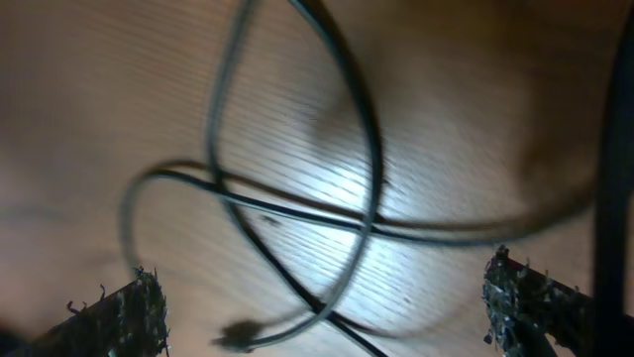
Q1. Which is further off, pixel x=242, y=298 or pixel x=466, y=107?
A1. Pixel x=242, y=298

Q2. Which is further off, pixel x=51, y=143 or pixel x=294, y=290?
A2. Pixel x=51, y=143

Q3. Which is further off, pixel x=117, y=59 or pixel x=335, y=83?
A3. Pixel x=117, y=59

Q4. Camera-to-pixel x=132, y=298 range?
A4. 82 mm

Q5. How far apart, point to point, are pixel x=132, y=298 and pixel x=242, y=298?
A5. 119 mm

